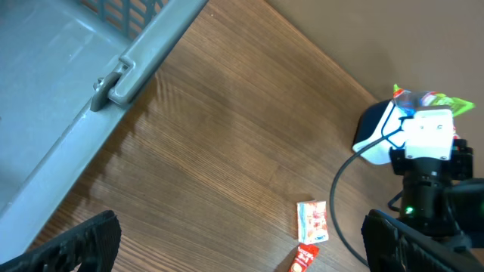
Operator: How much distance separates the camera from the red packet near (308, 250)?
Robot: 44.4 centimetres, roughly.
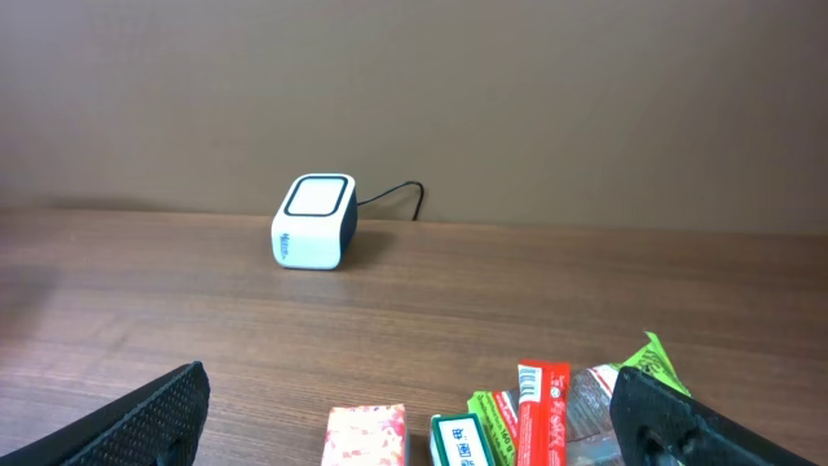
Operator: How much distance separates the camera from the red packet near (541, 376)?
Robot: 27.4 centimetres, roughly.
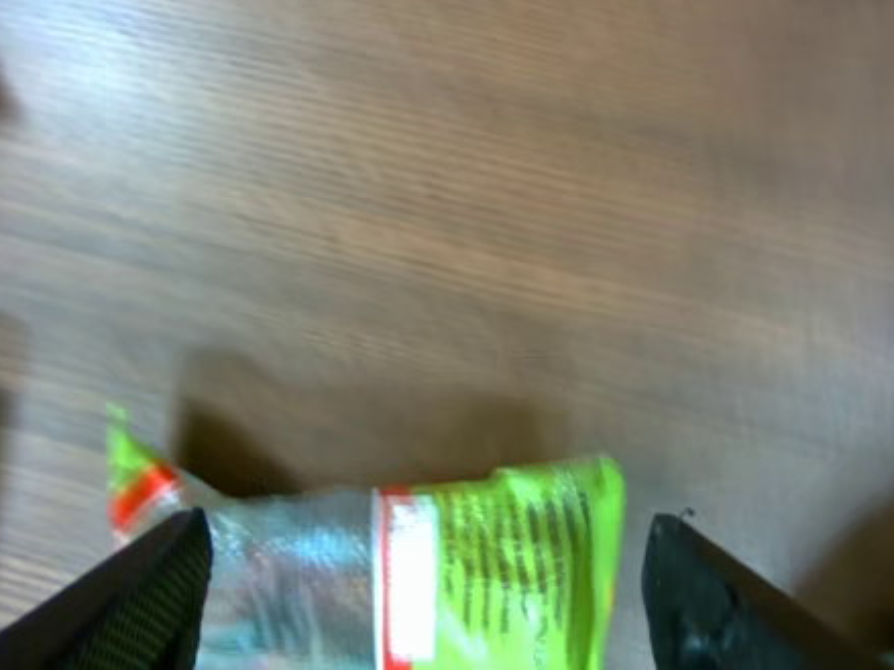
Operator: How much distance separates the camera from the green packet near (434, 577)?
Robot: 16.9 centimetres, roughly.
